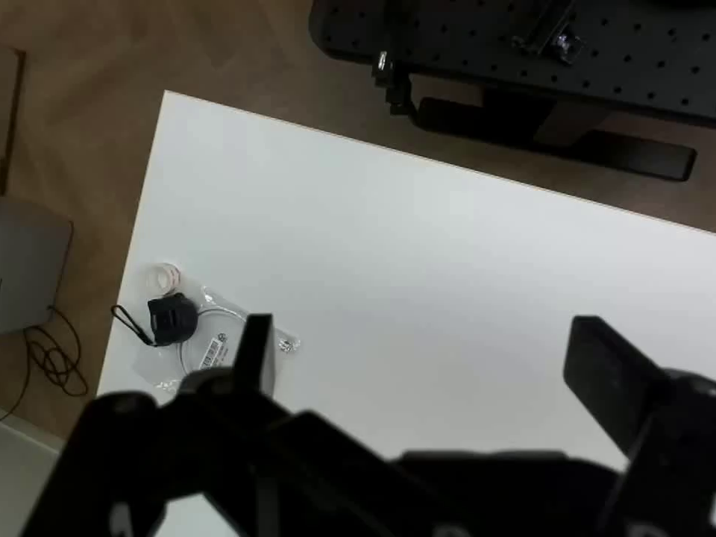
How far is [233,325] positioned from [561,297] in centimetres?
40.3

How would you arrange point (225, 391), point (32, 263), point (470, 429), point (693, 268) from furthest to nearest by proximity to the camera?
point (32, 263) → point (470, 429) → point (693, 268) → point (225, 391)

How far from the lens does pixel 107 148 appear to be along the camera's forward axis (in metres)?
1.624

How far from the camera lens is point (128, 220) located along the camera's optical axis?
5.336 ft

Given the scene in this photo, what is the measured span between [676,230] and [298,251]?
0.422 meters

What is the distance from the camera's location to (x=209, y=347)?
72.2 cm

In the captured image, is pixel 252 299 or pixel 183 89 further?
pixel 183 89

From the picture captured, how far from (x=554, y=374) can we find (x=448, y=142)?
2.929 feet

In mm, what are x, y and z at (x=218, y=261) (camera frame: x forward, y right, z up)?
(713, -184, 9)

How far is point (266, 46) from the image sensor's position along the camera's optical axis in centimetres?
150.0

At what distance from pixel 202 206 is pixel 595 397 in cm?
63.4

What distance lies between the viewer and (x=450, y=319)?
658 mm

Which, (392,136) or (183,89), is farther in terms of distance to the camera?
(183,89)

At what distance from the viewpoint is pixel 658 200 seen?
4.361 feet

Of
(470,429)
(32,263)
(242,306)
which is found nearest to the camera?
(470,429)

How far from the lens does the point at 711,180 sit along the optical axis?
4.286 feet

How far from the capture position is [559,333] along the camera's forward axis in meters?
0.635

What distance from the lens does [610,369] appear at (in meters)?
0.140

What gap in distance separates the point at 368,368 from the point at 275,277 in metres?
0.166

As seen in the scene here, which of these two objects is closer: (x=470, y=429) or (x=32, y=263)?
(x=470, y=429)

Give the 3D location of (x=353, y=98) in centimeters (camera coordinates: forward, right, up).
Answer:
(145.9, -1.3, 45.1)

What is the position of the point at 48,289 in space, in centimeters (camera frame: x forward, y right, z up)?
(165.8, -97.2, -6.4)

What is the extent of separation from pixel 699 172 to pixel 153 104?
1435 millimetres
